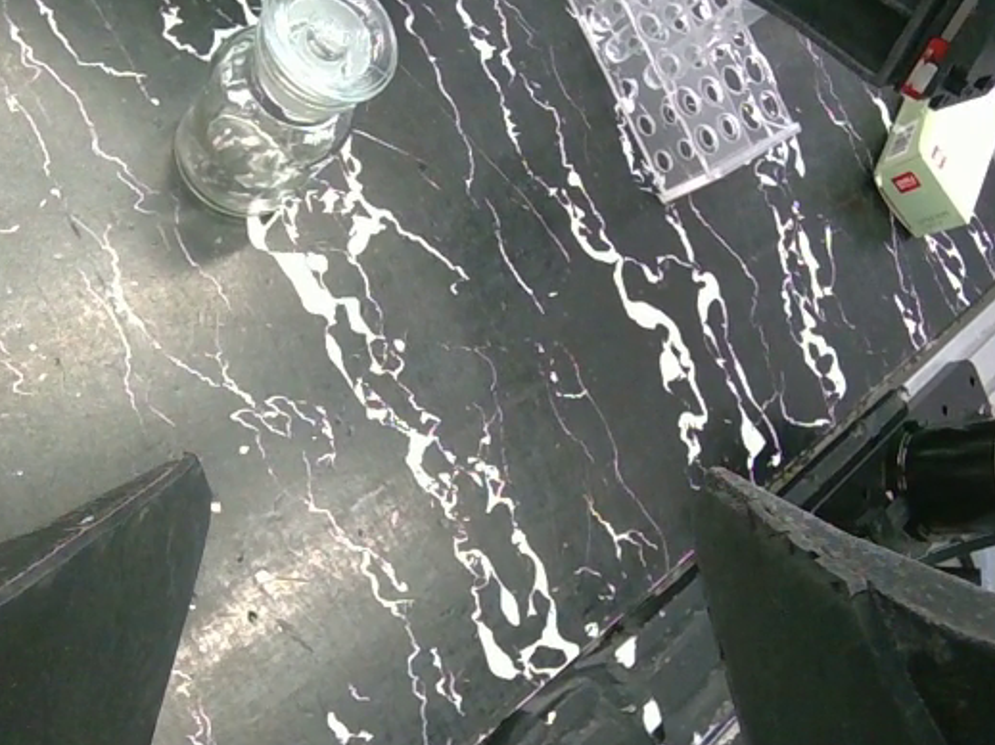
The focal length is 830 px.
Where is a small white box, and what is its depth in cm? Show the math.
Location: (942, 140)
Opposite edges: (887, 140), (985, 174)
Apparent size = sqrt((985 - 887)^2 + (174 - 140)^2) = 104 px
Physical size: about 6.5 cm
Distance = focal length * physical size / apparent size = 830 * 6.5 / 104 = 51.9 cm
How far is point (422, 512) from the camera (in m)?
0.311
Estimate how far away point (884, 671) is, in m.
0.083
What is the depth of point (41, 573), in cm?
9.4
